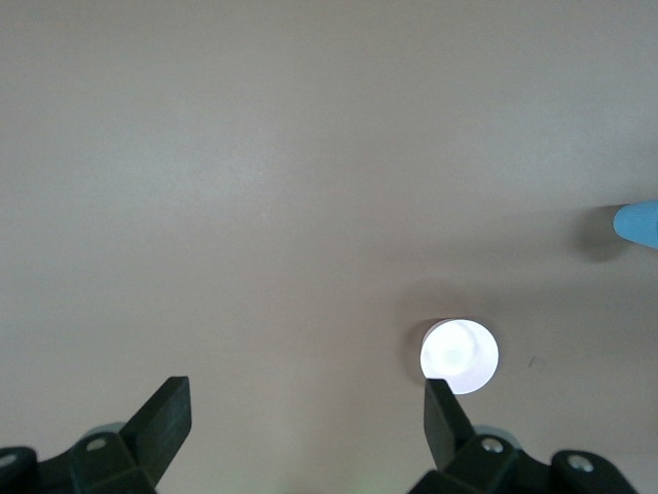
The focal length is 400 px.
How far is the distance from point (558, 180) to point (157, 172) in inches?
24.48

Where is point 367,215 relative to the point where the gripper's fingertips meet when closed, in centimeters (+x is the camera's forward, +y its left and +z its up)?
(45.7, -6.5, 11.8)

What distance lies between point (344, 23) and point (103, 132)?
404mm

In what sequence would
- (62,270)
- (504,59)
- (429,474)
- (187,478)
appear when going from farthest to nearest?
1. (187,478)
2. (62,270)
3. (504,59)
4. (429,474)

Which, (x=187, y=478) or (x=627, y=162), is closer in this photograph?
(x=627, y=162)

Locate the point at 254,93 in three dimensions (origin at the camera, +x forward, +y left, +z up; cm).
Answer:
(60.2, 11.8, 24.0)

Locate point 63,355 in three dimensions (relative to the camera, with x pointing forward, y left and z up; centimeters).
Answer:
(65.6, 44.7, -17.3)

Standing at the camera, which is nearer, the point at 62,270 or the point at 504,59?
the point at 504,59

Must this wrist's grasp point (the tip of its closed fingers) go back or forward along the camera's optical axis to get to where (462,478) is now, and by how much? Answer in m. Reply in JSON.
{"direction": "back", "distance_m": 0.069}

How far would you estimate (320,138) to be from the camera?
60.8 cm

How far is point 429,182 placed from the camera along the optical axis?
2.015ft

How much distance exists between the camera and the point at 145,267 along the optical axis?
636 millimetres

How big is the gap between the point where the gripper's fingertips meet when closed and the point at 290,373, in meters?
0.51

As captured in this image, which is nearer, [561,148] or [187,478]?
[561,148]

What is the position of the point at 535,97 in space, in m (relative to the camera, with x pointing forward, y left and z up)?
(0.597, -0.306, 0.233)

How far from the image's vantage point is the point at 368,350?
0.65 meters

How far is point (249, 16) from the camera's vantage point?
1.930ft

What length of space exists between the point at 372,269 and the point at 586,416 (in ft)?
1.43

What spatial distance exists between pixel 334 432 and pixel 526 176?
51.6cm

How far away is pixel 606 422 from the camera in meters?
0.66

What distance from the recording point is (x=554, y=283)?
2.069 feet

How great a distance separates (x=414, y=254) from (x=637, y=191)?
357mm

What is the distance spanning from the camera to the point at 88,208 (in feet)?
2.05

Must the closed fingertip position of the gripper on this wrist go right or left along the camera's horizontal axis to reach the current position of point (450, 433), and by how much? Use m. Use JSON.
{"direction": "right", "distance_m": 0.045}

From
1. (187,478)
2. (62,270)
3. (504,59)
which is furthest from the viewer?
(187,478)

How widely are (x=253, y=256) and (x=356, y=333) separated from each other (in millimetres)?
206

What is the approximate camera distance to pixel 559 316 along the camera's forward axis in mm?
637
